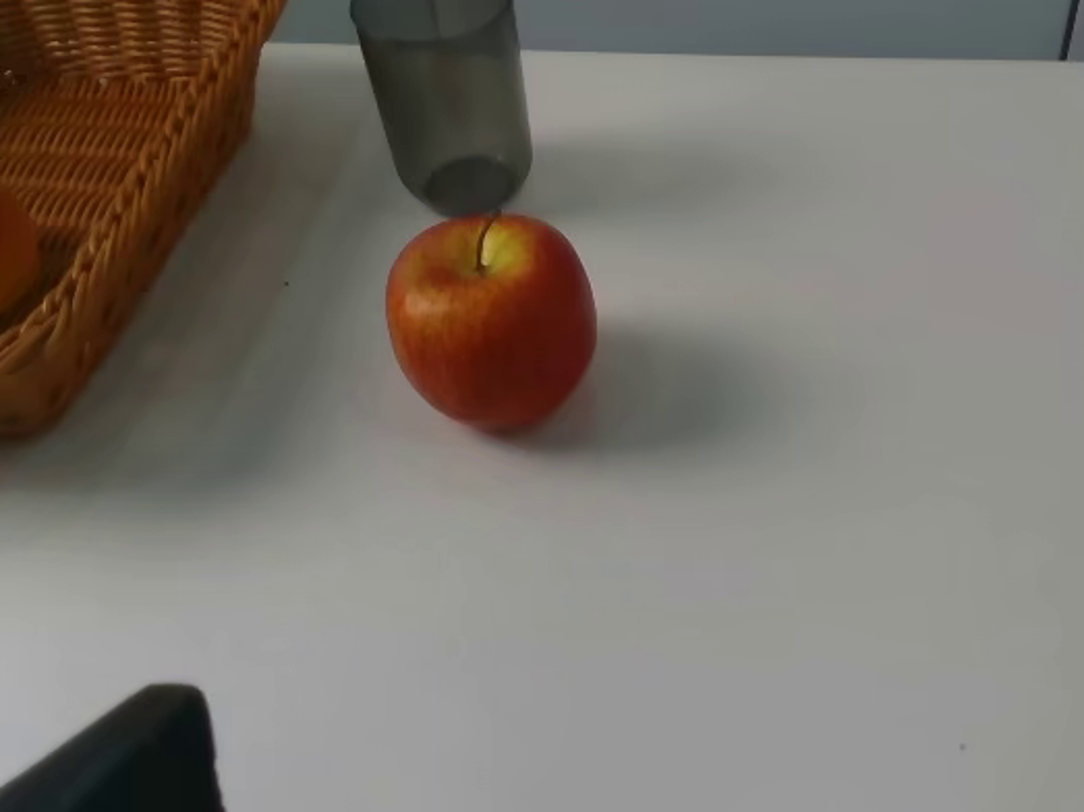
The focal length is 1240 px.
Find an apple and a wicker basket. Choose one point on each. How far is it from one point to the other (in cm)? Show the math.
Apple: at (490, 299), depth ≈ 44.0 cm
Wicker basket: at (127, 50), depth ≈ 64.1 cm
Offset across the image ≈ 25.4 cm
Depth offset = 64.1 - 44.0 = 20.1 cm
Distance = √(offset across the image² + depth offset²) = √(25.4² + 20.1²) = 32.4 cm
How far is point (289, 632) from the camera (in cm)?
43.2
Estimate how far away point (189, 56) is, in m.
0.64
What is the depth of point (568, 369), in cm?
46.4
